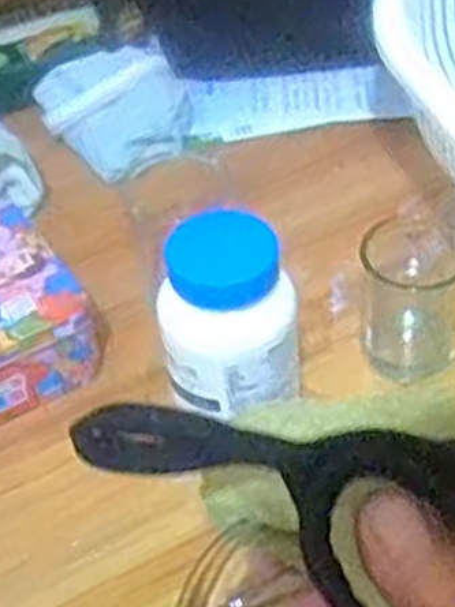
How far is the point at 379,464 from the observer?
240mm

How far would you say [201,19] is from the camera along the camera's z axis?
66.8 centimetres

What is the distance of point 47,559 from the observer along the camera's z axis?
453 millimetres

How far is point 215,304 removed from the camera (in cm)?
42.8

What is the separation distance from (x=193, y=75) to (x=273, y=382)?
0.302 metres

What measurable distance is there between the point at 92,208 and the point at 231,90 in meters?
0.132

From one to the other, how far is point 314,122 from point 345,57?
63 millimetres

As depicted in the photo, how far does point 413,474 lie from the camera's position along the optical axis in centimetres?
24.0

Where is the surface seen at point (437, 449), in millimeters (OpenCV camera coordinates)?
(50, 35, 241)

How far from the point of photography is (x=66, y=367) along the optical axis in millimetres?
504

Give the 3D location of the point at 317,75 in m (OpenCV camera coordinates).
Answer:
(0.060, -0.150, 0.689)

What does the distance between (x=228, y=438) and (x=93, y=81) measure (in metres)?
0.453

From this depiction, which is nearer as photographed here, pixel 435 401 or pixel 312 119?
pixel 435 401

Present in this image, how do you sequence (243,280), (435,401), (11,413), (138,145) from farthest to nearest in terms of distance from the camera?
(138,145), (11,413), (243,280), (435,401)

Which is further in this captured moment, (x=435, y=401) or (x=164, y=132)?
(x=164, y=132)

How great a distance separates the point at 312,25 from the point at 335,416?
0.468 m

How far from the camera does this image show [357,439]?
0.241m

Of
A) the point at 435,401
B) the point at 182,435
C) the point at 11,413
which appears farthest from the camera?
the point at 11,413

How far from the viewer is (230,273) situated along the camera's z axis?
42.7cm

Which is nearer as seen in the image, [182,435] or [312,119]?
[182,435]

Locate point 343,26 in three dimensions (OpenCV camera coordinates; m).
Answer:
(0.077, -0.182, 0.688)

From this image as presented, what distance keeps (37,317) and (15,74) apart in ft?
0.772

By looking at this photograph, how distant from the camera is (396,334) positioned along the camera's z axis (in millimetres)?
524
